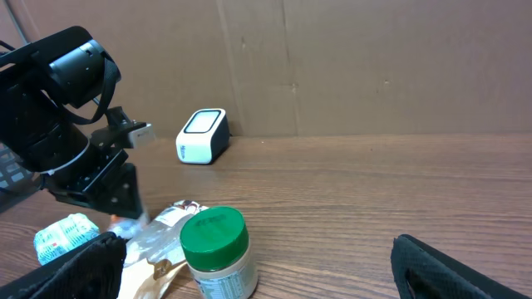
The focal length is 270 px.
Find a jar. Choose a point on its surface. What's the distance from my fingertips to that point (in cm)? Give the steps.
Where the fingertips would meet: at (263, 247), depth: about 9.5 cm
Jar: at (214, 237), depth: about 25.5 cm
Ahead = object depth - fingertip depth = 25.5 - 9.5 = 16.0 cm
Right of the fingertips: about -4.6 cm
Down from the fingertips: about 4.9 cm
Straight-line distance = sqrt(ahead^2 + right^2 + down^2) = sqrt(16.0^2 + (-4.6)^2 + 4.9^2) = 17.4 cm
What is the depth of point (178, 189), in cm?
50.8
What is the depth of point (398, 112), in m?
0.555
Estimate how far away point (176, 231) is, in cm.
34.3
